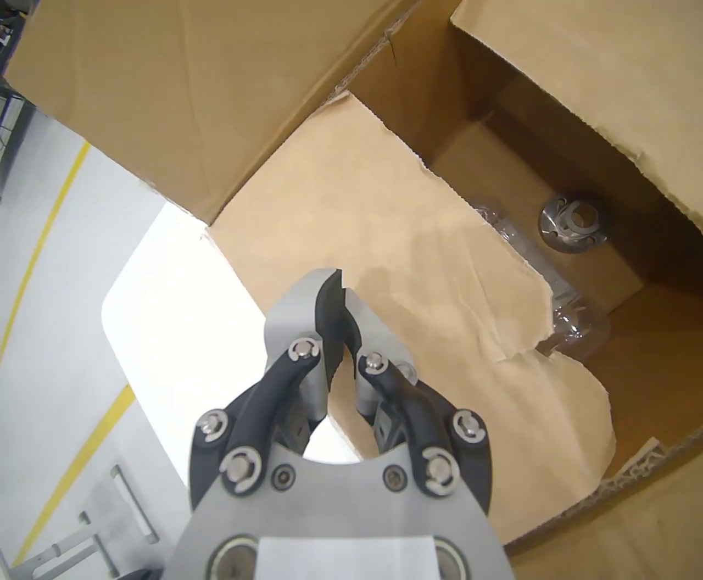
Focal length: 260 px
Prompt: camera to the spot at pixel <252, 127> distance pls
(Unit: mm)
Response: 144 millimetres

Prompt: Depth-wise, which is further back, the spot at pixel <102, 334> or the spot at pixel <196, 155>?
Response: the spot at pixel <102, 334>

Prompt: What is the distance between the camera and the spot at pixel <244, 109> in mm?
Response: 138 millimetres

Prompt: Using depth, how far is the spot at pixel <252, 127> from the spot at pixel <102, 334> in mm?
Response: 1942 millimetres

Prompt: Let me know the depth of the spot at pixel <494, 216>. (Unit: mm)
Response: 249 millimetres

